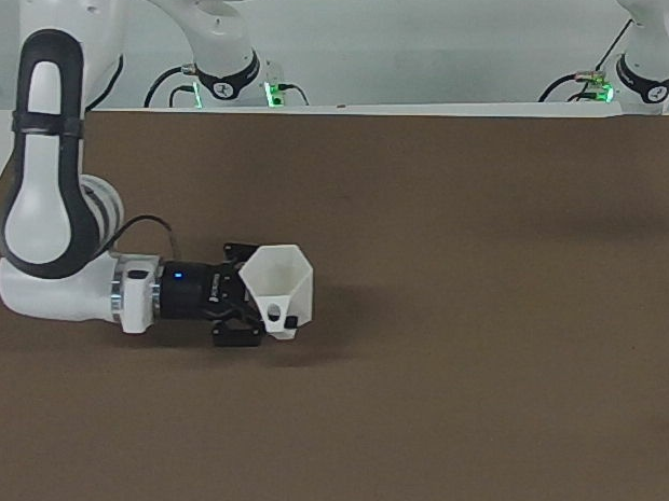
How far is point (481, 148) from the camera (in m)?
1.202
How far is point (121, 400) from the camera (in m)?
0.909
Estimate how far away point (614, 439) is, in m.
0.895
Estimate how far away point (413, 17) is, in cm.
178.3
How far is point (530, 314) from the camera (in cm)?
100.3
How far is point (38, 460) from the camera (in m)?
0.860
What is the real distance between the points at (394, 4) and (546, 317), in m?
1.097
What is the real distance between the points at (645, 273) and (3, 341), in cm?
96.4
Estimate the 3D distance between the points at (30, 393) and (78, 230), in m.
0.360
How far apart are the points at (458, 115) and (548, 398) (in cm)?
56.9
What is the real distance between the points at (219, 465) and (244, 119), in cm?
64.9
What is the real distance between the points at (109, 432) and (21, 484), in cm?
11.4
